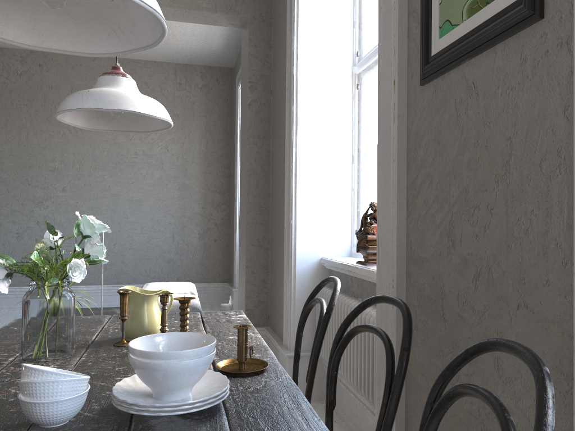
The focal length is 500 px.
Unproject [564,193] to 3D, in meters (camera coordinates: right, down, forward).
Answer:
(0.49, -0.04, 0.96)

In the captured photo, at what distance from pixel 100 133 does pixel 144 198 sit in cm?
102

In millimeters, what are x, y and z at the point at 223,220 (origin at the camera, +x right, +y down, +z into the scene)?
(-1186, 74, 6922)

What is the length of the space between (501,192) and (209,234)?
6015 millimetres

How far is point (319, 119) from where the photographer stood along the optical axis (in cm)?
317

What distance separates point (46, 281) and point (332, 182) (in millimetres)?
2061

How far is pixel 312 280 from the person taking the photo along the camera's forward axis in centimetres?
314

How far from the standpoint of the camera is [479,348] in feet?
3.04

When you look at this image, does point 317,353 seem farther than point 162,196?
No

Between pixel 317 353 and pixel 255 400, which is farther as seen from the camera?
pixel 317 353

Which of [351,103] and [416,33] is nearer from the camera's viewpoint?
[416,33]

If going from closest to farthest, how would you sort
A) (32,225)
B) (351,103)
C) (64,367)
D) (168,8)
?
(64,367), (351,103), (168,8), (32,225)

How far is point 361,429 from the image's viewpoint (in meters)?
2.53

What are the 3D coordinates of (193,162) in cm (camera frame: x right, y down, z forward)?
(-159, -73, 683)

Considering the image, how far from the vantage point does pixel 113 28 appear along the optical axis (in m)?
1.00

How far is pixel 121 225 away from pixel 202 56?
247 cm

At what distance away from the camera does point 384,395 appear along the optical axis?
1181 millimetres

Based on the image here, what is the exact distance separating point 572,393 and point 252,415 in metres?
0.61

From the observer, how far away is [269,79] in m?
4.02

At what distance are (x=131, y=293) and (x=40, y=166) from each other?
220 inches

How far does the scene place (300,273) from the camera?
3.12 metres

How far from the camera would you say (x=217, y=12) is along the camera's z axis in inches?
155

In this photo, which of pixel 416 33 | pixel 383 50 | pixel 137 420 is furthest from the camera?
pixel 383 50
